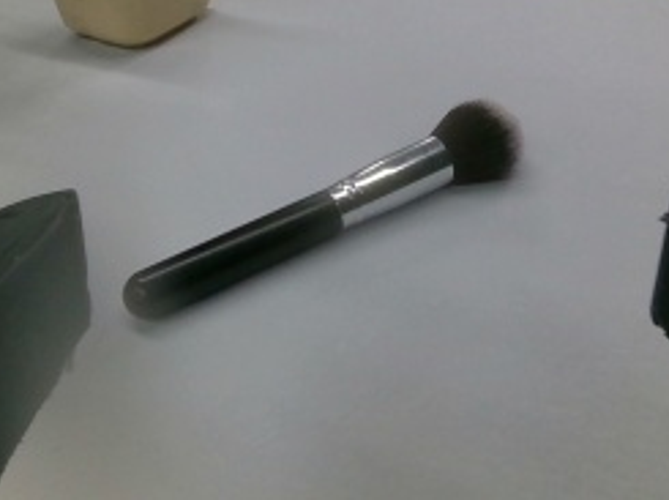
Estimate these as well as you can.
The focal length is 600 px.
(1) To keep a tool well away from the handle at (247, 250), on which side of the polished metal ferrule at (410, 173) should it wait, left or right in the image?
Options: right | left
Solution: right
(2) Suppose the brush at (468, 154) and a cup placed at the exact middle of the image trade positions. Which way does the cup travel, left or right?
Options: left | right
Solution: right
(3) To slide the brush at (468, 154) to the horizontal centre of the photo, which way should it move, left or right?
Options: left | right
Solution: left
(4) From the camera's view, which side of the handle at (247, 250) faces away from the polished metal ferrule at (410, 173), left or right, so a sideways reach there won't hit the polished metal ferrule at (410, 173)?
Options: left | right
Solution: left
